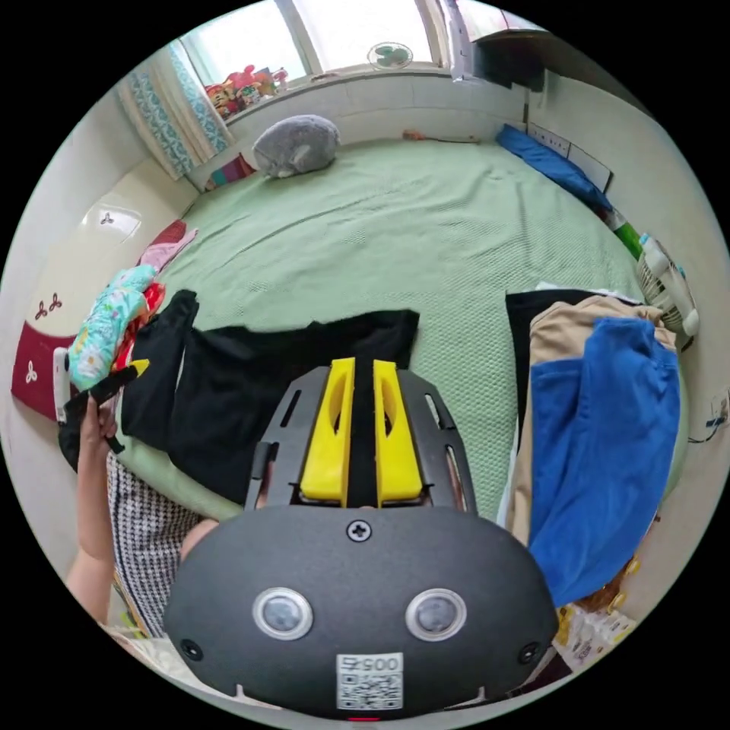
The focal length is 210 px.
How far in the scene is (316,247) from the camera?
1.408 feet

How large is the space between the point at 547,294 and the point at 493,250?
20.8cm

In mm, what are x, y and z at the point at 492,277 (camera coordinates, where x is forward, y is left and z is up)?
(312, -217, 162)

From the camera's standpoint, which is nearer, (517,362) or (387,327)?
(517,362)

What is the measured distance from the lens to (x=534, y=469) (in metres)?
0.149

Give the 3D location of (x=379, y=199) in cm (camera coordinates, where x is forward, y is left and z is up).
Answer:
(47.9, -3.2, 47.8)

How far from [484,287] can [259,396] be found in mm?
421

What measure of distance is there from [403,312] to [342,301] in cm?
11.2

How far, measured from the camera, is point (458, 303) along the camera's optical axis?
30.7 cm

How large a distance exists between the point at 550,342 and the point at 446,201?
48.6 centimetres

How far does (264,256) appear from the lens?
1.517 feet

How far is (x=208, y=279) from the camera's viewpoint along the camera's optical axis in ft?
1.605

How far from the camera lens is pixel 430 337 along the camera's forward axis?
299 mm

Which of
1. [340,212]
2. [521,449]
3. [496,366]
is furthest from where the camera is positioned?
[340,212]

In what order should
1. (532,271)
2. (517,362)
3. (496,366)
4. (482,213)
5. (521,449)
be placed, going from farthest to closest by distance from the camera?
(482,213)
(532,271)
(496,366)
(517,362)
(521,449)

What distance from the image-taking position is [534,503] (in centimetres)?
13.7

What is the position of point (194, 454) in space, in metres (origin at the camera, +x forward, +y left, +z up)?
(0.323, 0.350, -0.167)

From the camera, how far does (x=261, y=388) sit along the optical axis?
33.7 centimetres

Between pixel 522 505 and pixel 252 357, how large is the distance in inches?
17.62

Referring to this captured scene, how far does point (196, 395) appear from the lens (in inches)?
14.08

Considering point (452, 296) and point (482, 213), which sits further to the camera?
point (482, 213)

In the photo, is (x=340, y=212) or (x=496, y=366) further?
(x=340, y=212)

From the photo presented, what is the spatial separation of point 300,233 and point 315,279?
0.208 meters
